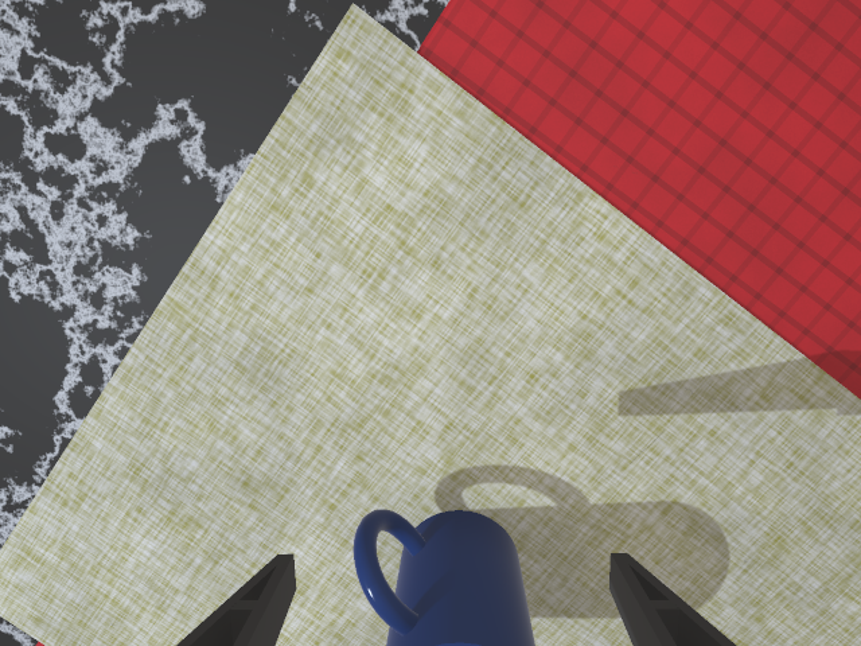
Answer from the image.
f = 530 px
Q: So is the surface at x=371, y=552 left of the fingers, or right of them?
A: Confirmed: left.
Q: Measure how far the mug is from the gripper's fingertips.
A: Roughly 3.1 inches.
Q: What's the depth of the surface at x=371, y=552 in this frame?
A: Roughly 8.7 inches.
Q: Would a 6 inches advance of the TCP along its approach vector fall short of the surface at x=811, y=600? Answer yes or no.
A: No.
